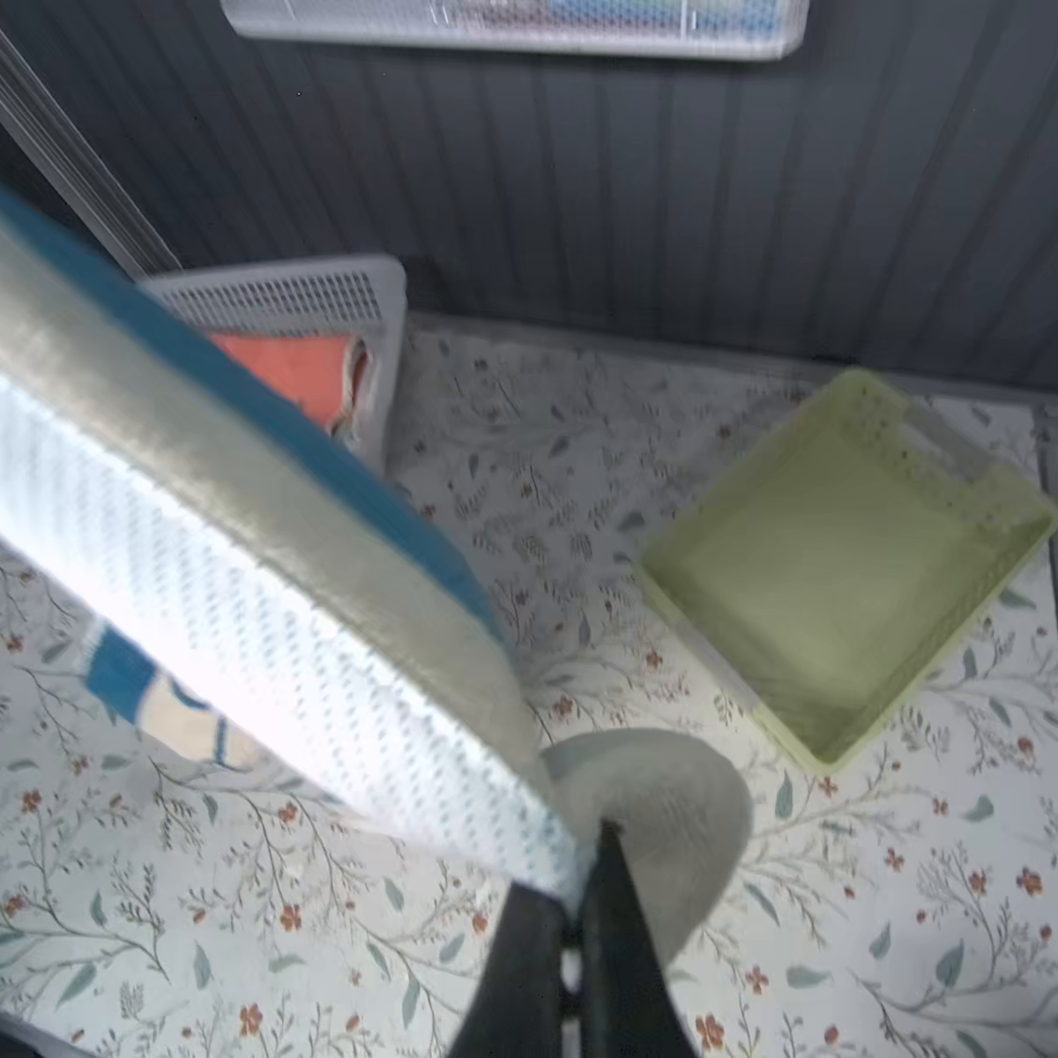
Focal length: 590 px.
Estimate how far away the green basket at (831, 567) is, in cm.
50.4
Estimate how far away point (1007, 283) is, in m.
0.56
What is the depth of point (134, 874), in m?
0.50
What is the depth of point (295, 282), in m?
0.69
